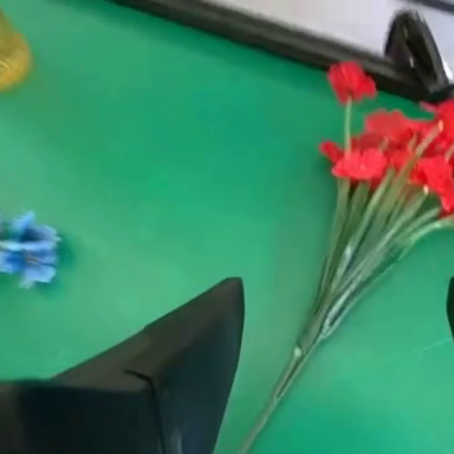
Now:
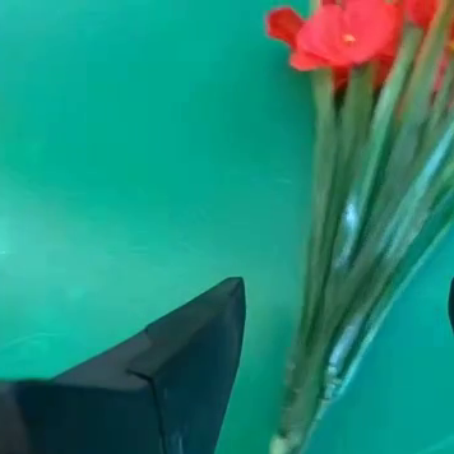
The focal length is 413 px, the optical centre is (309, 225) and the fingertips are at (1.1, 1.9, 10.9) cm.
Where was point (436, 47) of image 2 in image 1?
[402, 180]
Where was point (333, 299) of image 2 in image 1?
[334, 286]
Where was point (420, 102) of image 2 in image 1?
[390, 203]
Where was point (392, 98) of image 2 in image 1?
[377, 199]
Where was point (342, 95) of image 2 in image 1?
[353, 192]
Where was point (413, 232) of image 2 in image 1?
[375, 264]
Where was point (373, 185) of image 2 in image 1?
[361, 238]
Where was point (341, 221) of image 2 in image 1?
[343, 249]
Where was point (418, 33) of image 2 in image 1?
[394, 172]
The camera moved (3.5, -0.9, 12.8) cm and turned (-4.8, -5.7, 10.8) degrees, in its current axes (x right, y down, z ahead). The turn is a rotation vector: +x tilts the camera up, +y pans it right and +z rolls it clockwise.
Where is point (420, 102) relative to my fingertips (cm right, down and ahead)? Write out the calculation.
In image 1: (390, 203)
Lens distortion: small
Without the rotation = (390, 203) rotated by (4.8, 5.7, -10.8) degrees = (425, 148)
Disparity in y = 148 − 102 = 46 px
Pixels from centre = 148 − 225 = -77 px
Depth = (focal length × move down − pixels from centre × move ahead) / disparity = (413 × (-0.9) − (-77) × 12.8) / 46 = (-371.7 − (-985.6)) / 46 = 613.9 / 46 = 13.3 cm
Right of the camera = (x − centre x) × depth / focal length = (420 − 309) × 13.3 / 413 = 3.6 cm
Down from the camera = (y − centre y) × depth / focal length = (102 − 225) × 13.3 / 413 = -4.0 cm
Offset = (right, down, depth) − fingertips = (3.6, -4.0, 13.3) − (1.1, 1.9, 10.9) = (2.5, -5.9, 2.4) cm
Would closing now pinch that exact spot? no
